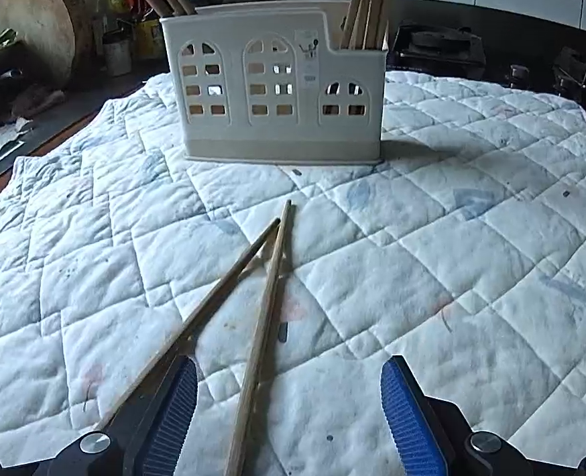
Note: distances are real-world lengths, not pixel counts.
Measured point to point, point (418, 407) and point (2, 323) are 26.4 cm apart.
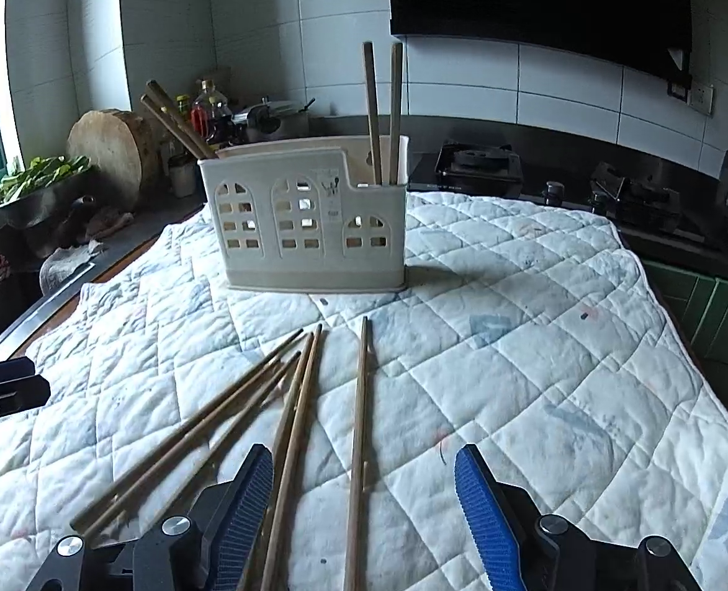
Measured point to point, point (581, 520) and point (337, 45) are 125.1 cm apart.
